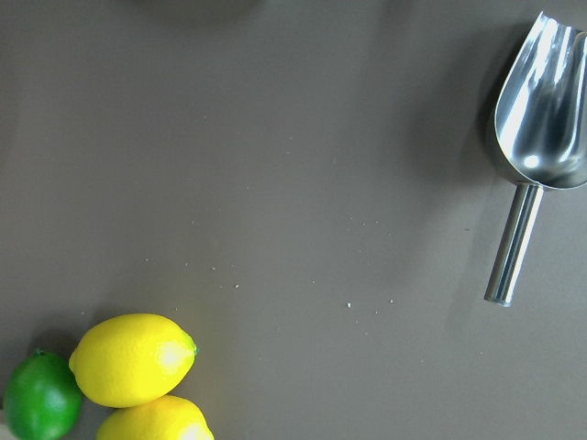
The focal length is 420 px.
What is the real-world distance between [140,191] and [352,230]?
0.590 ft

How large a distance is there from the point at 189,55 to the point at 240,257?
16.9 centimetres

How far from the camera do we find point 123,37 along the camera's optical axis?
1.102 feet

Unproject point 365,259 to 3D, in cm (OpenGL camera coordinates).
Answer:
(6.1, -3.6, -36.6)

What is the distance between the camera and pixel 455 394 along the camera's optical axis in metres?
0.384

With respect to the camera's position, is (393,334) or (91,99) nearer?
(91,99)

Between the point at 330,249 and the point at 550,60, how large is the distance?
0.769 ft

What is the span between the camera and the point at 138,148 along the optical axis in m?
0.345

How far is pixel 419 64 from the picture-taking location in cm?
35.2

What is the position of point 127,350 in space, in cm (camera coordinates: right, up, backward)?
(-12.0, -9.5, -30.5)

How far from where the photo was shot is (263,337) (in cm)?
36.8

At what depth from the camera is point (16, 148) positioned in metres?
0.340

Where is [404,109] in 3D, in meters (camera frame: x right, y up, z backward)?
(0.092, 0.092, -0.355)

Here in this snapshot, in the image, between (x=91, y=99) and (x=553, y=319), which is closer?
(x=91, y=99)

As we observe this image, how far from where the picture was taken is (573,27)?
0.356 meters

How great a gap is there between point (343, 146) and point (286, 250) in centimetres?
10.0

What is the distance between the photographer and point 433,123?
1.174 feet

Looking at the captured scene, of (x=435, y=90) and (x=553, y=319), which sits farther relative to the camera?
(x=553, y=319)

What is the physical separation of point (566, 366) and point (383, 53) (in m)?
0.326

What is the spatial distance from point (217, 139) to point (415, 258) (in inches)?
7.73

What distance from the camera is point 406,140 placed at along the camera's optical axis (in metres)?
0.358
